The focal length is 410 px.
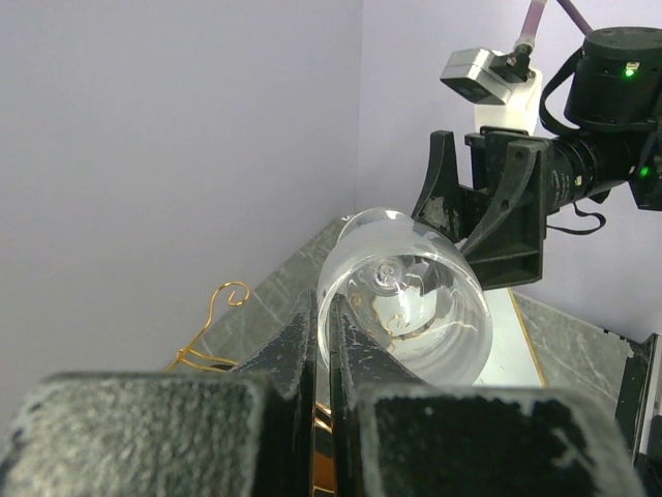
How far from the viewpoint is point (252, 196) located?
0.77 m

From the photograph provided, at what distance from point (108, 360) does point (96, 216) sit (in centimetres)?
25.4

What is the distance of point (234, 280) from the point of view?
836 mm

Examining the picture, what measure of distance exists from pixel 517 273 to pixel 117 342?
60.9cm

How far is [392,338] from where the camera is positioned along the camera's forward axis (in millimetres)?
171

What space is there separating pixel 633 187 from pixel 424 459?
38.3 cm

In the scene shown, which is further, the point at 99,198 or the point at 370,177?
the point at 370,177

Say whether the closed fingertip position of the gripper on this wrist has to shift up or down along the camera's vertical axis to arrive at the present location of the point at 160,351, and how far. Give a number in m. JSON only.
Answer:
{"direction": "down", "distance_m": 0.165}

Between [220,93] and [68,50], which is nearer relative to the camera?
[68,50]

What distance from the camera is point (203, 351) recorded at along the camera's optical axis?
0.79m

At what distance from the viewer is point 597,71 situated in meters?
0.28

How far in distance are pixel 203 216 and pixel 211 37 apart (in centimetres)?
27.8

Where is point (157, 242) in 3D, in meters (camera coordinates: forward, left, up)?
(0.634, 0.271, 0.013)

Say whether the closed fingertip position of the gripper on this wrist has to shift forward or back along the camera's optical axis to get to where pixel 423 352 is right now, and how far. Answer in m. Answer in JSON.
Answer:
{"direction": "forward", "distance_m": 0.019}

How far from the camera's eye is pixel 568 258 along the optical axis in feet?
2.68

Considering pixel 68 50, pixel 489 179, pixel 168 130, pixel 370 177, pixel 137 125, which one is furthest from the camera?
pixel 370 177

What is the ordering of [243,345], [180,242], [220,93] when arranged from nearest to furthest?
1. [220,93]
2. [180,242]
3. [243,345]

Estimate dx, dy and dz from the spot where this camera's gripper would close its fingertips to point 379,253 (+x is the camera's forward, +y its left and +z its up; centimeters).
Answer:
(0.0, -1.7, 1.8)

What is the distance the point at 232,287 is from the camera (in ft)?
2.75

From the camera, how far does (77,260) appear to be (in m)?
0.54

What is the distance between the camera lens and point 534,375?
692mm

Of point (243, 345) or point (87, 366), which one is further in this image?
point (243, 345)

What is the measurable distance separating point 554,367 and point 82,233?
2.675 ft

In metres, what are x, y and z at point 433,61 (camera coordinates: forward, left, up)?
(0.758, -0.196, 0.357)

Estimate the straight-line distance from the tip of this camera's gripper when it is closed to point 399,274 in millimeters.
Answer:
37

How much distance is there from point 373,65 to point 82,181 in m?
0.60

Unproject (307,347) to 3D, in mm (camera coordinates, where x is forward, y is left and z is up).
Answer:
(94, 5, -22)
